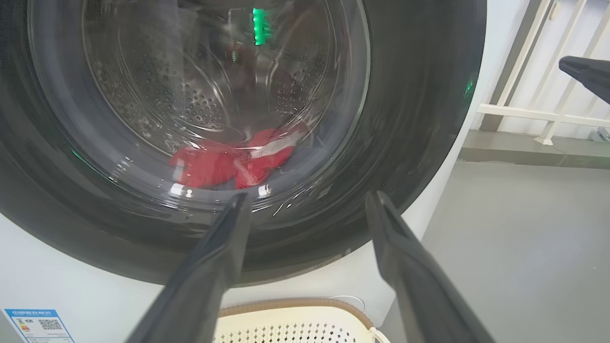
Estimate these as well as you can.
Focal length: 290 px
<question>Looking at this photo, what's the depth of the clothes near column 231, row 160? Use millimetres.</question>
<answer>392 mm</answer>
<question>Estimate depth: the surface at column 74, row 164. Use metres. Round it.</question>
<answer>0.29 m</answer>
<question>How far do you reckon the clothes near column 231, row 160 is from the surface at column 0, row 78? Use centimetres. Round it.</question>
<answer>23 cm</answer>
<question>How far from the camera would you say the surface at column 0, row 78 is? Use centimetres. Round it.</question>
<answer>23 cm</answer>
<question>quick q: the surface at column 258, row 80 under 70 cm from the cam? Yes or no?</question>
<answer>yes</answer>
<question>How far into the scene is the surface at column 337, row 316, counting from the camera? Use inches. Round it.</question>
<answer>18 in</answer>
